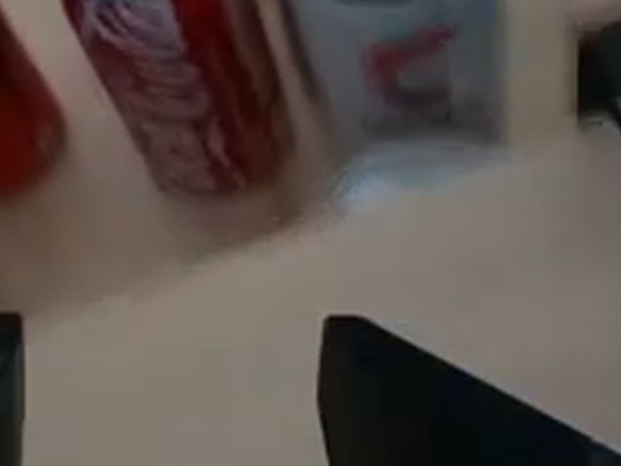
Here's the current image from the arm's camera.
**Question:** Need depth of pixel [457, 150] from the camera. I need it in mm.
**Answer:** 279 mm

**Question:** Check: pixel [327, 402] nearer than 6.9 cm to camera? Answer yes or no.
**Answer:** no

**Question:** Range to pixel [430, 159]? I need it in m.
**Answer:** 0.276 m

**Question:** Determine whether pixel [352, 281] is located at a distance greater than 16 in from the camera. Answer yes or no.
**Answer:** no

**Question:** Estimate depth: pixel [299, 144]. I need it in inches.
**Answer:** 16.9 in

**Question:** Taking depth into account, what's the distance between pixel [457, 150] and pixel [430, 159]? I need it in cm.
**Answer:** 0.9 cm

